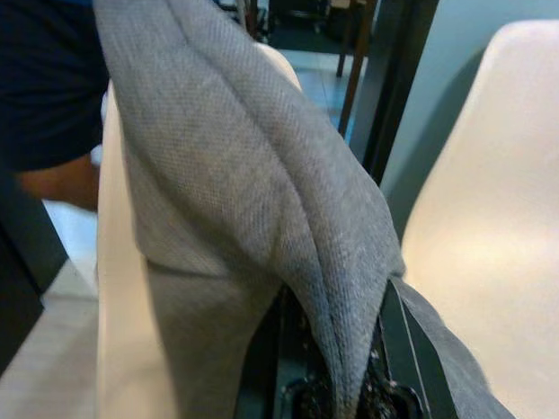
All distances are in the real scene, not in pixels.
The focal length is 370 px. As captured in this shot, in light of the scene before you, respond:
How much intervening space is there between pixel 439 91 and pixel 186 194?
1.703 ft

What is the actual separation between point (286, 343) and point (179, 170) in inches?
2.03

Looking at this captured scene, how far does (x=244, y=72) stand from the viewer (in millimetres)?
93

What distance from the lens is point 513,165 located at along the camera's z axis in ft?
1.795

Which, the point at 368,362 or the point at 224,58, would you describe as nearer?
the point at 368,362

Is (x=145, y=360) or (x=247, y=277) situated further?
(x=145, y=360)

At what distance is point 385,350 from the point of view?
0.068m

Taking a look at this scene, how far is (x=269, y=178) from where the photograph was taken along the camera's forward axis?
8.4 cm

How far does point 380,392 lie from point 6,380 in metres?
1.036

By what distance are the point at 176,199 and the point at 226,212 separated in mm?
23

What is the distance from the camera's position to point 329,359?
6.7 centimetres

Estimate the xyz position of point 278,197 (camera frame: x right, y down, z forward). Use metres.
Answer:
(0.000, -0.003, 0.081)

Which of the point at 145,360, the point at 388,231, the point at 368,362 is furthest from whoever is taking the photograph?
the point at 145,360

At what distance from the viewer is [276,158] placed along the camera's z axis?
0.277ft

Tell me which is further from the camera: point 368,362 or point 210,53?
point 210,53

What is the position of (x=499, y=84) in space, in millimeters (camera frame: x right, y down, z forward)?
(302, -172, 497)

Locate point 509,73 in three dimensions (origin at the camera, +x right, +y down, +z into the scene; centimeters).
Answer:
(31.2, -18.5, 49.2)

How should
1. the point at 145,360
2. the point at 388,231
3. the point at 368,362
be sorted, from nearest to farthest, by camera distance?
the point at 368,362 → the point at 388,231 → the point at 145,360

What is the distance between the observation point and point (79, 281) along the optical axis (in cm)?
99.5

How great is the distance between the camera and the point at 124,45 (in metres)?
0.103

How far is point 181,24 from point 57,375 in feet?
3.171

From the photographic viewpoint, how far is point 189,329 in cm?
13.9

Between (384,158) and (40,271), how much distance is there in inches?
35.02
